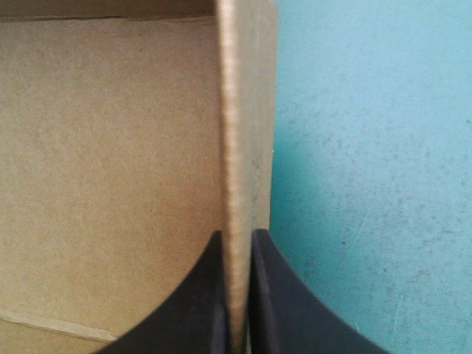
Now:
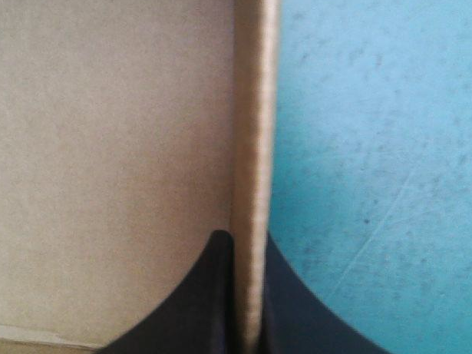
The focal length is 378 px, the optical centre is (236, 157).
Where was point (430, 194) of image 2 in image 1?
[383, 224]
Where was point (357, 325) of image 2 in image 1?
[344, 319]
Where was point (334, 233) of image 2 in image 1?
[323, 252]
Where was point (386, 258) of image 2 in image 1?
[359, 268]
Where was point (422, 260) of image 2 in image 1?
[384, 270]
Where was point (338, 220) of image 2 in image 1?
[325, 242]
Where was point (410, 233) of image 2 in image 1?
[373, 250]
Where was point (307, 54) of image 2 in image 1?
[298, 142]
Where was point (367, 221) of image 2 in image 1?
[343, 243]
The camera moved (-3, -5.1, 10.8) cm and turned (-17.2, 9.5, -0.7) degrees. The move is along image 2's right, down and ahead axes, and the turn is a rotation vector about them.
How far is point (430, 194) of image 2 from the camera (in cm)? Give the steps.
In image 1: (383, 224)
Lens distortion: small
Without the rotation = (383, 224) rotated by (17.2, -9.5, 0.7) degrees = (313, 110)
Disparity in x = 313 - 430 = -117 px
Pixels from centre = 313 - 236 = 77 px
Depth = (focal length × move right - pixels from centre × move ahead) / disparity = (378 × (-3) - 77 × 10.8) / (-117) = (-1134 - 831.6) / (-117) = -1965.6 / (-117) = 16.8 cm
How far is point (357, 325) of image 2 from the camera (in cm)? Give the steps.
In image 1: (344, 319)
Lens distortion: small
Without the rotation = (344, 319) rotated by (17.2, -9.5, 0.7) degrees = (272, 194)
Disparity in y = 194 - 325 = -131 px
Pixels from centre = 194 - 157 = 37 px
Depth = (focal length × move down - pixels from centre × move ahead) / disparity = (378 × (-5.1) - 37 × 10.8) / (-131) = (-1927.8 - 399.6) / (-131) = -2327.4 / (-131) = 17.8 cm
